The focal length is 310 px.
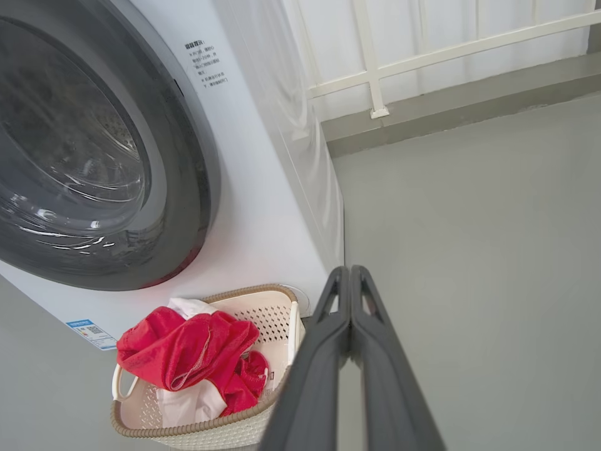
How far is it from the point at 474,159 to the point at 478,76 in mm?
557

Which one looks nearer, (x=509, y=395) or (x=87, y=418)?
(x=509, y=395)

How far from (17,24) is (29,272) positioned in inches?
15.20

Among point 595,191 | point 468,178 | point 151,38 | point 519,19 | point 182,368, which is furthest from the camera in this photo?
point 519,19

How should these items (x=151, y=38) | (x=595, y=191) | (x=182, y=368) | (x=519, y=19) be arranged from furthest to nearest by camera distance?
1. (x=519, y=19)
2. (x=595, y=191)
3. (x=182, y=368)
4. (x=151, y=38)

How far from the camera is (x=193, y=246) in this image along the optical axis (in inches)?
17.89

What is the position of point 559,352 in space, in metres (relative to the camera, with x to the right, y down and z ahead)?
(0.375, 0.186, 0.399)

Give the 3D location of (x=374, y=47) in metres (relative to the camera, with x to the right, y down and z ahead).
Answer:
(0.254, -0.619, 1.039)

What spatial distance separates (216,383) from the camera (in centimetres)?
49.7

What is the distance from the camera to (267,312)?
1.873 feet

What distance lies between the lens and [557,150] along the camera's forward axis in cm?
75.0

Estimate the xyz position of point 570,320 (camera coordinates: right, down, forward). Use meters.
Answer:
(0.419, 0.149, 0.425)

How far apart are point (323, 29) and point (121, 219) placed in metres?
0.96

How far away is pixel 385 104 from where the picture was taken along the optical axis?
4.122 ft

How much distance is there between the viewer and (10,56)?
371 mm

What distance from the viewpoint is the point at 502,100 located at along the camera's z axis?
3.248 feet

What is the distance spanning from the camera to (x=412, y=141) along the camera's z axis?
1064 millimetres

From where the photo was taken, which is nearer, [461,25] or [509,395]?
[509,395]

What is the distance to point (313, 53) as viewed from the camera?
112.5cm

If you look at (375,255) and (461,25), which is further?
(461,25)

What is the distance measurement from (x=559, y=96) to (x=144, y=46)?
125.3 centimetres

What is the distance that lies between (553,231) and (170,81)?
70.1 cm

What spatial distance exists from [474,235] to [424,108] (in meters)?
0.68
